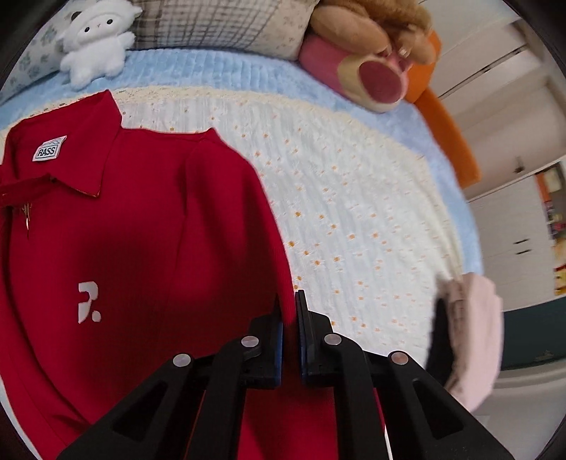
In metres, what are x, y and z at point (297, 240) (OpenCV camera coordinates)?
(0.013, -0.003, 0.222)

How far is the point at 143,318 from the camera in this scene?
12.6 cm

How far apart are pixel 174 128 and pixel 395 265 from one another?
1.111 feet

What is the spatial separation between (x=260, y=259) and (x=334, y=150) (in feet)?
0.800

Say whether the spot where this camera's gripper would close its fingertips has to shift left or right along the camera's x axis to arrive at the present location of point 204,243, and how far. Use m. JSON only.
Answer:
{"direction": "left", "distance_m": 0.058}

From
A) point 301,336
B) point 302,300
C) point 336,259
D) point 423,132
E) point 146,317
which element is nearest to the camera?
point 301,336

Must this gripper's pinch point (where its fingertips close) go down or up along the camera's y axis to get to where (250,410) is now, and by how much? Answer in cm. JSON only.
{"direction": "down", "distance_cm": 7.5}

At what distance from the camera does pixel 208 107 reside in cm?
22.9

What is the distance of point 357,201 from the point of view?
284 mm

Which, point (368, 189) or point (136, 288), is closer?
point (136, 288)

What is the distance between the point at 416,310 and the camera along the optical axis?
0.927 ft

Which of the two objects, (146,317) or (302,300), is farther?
(146,317)

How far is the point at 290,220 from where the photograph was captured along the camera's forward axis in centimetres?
22.6

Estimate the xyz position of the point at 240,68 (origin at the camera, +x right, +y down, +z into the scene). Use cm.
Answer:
(-7.9, -31.3, 28.9)

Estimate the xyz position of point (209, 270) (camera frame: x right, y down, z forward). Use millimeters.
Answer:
(-52, 19, 145)

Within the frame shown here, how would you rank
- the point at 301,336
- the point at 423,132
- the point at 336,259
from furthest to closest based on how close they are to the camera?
the point at 423,132
the point at 336,259
the point at 301,336

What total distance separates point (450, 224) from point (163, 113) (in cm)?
59.0

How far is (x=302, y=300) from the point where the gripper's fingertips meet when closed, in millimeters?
28

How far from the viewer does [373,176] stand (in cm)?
32.8

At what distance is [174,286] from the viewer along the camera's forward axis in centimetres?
14.1

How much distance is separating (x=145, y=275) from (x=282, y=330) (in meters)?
0.115

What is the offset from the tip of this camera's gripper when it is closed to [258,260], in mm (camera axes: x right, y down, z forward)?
(-16, -24, 8)

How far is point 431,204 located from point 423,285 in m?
0.203

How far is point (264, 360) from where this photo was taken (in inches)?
2.67

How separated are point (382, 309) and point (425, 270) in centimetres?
14.1

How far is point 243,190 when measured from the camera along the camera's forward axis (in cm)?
15.8

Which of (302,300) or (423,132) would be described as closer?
(302,300)
